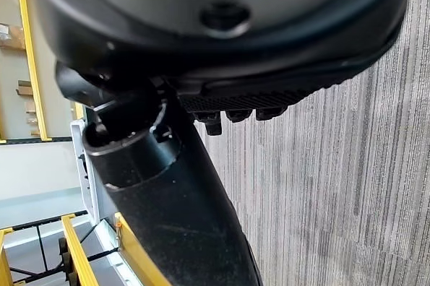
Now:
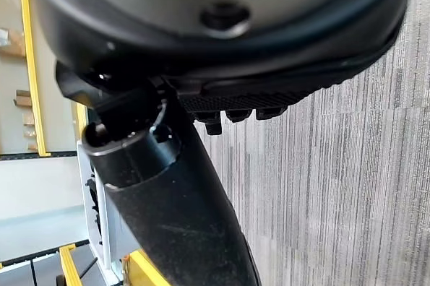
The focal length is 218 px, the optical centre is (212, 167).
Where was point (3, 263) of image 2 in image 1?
[13, 227]
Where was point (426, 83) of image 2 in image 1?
hidden
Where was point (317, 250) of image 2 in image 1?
[252, 200]
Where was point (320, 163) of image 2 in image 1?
[252, 132]
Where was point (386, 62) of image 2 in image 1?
hidden
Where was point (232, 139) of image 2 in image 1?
hidden
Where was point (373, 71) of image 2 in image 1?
hidden
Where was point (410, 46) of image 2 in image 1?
hidden
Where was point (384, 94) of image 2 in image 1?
hidden
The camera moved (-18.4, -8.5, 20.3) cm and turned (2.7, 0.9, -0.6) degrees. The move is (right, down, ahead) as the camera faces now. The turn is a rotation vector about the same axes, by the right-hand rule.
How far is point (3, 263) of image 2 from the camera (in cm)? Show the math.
Same point in image 1: (13, 227)
Lens distortion: small
Without the rotation = (13, 227) rotated by (-2.7, -0.9, 0.6) degrees = (3, 237)
Shift in y = 237 − 263 = -26 px
Pixels from centre = 237 − 167 = 70 px
Depth = (focal length × move down − pixels from centre × move ahead) ÷ shift = (218 × (-8.5) − 70 × 20.3) ÷ (-26) = (-1853 − 1421) ÷ (-26) = -3274 ÷ (-26) = 125.9 cm
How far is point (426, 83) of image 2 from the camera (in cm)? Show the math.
Same point in image 1: hidden, so can't triangulate
Depth by eye ≈ 46.7 cm
